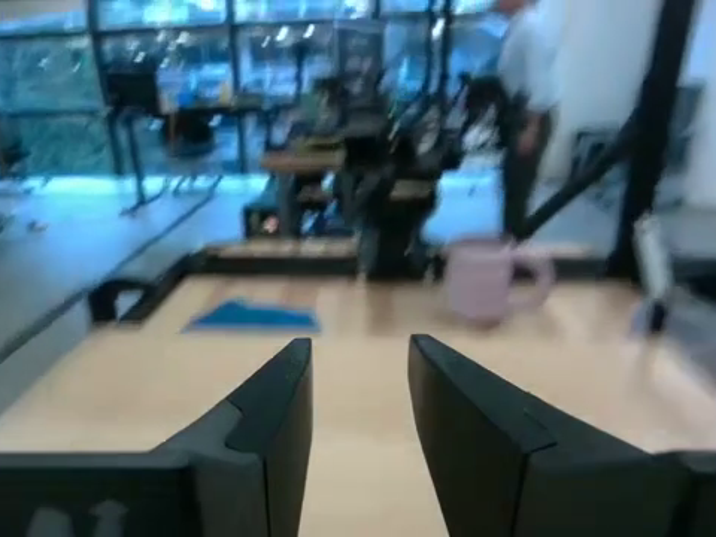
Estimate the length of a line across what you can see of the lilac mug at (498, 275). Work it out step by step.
Physical size ≈ 11.0 cm
Edges: (498, 240), (498, 321)
Apparent size = 321 − 240 = 81 px
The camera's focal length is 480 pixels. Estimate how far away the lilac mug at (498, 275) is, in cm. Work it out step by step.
Distance = focal length × physical size ÷ apparent size = 480 × 11.0 ÷ 81 = 65.2 cm
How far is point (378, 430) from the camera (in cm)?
25.8
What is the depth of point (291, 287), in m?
0.80
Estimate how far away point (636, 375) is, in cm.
30.1
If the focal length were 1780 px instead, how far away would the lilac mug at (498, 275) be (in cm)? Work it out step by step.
Distance = focal length × physical size ÷ apparent size = 1780 × 11.0 ÷ 81 = 241.7 cm
